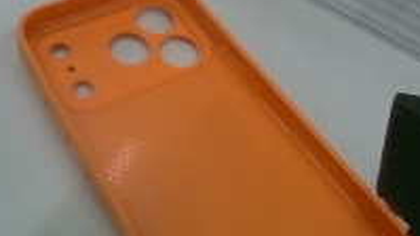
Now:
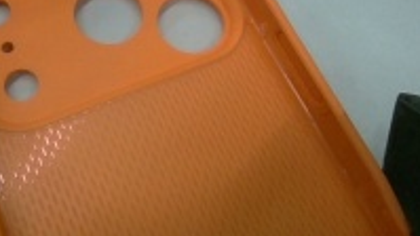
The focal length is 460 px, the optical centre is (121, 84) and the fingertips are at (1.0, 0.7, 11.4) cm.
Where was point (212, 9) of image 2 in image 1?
[190, 44]
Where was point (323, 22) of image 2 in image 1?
[258, 47]
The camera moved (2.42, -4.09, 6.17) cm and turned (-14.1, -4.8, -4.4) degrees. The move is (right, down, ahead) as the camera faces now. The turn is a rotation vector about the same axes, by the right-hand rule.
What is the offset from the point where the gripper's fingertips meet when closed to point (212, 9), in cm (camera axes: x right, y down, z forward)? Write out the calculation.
In image 1: (190, 44)
Lens distortion: small
Without the rotation = (190, 44) rotated by (14.1, 4.8, 4.4) degrees = (243, -69)
Disparity in y = -69 - 9 = -78 px
Pixels from centre = -69 - 84 = -153 px
Depth = (focal length × move down - pixels from centre × move ahead) / disparity = (460 × (-4.09) - (-153) × 6.17) / (-78) = (-1881.4 - (-944.01)) / (-78) = -937.39 / (-78) = 12.0 cm
Right of the camera = (x - centre x) × depth / focal length = (212 - 121) × 12.0 / 460 = 2.4 cm
Down from the camera = (y - centre y) × depth / focal length = (9 - 84) × 12.0 / 460 = -2.0 cm
From the fingertips = (right, down, depth) - fingertips = (2.4, -2.0, 12.0) - (1.0, 0.7, 11.4) = (1.4, -2.7, 0.6) cm
Between the fingers? no
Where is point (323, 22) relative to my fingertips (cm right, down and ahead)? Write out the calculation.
In image 1: (258, 47)
Lens distortion: small
Without the rotation = (258, 47) rotated by (14.1, 4.8, 4.4) degrees = (317, -61)
Disparity in y = -61 - 22 = -83 px
Pixels from centre = -61 - 84 = -145 px
Depth = (focal length × move down - pixels from centre × move ahead) / disparity = (460 × (-4.09) - (-145) × 6.17) / (-83) = (-1881.4 - (-894.65)) / (-83) = -986.75 / (-83) = 11.9 cm
Right of the camera = (x - centre x) × depth / focal length = (323 - 121) × 11.9 / 460 = 5.2 cm
Down from the camera = (y - centre y) × depth / focal length = (22 - 84) × 11.9 / 460 = -1.6 cm
From the fingertips = (right, down, depth) - fingertips = (5.2, -1.6, 11.9) - (1.0, 0.7, 11.4) = (4.2, -2.3, 0.5) cm
Between the fingers? no
